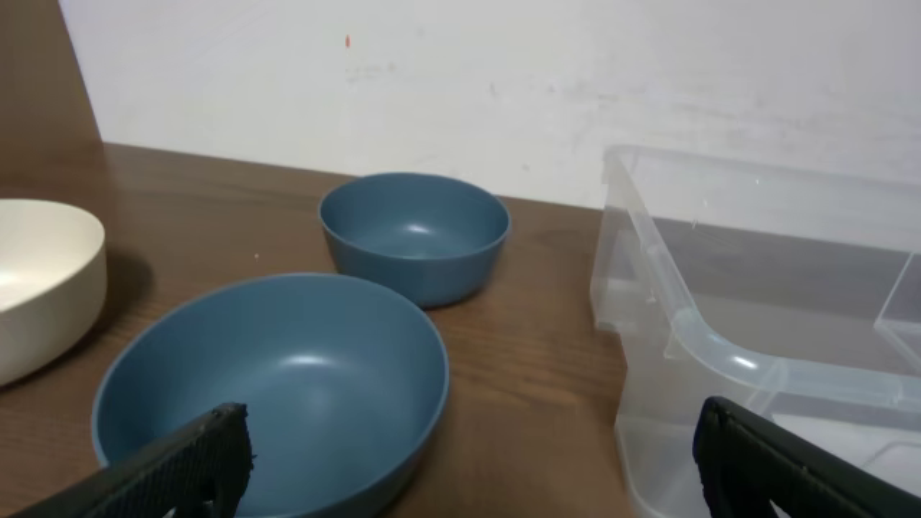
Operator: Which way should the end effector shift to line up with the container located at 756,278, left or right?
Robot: Right.
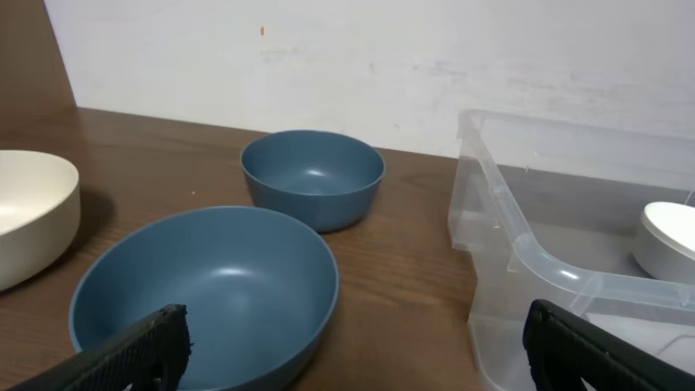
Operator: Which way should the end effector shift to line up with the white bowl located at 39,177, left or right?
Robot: Left.
